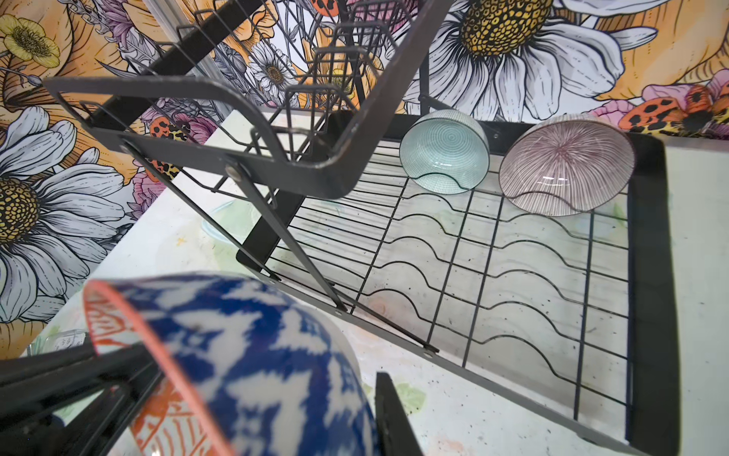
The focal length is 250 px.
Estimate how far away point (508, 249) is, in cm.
29.0
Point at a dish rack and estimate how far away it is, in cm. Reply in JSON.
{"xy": [650, 276], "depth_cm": 22.3}
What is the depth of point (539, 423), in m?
0.23
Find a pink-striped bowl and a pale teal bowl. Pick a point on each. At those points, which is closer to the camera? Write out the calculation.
Pink-striped bowl: pixel (568, 166), depth ≈ 30.3 cm
Pale teal bowl: pixel (443, 152), depth ≈ 35.1 cm
Depths: 30.3 < 35.1
Closer to the camera: pink-striped bowl
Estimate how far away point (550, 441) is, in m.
0.22
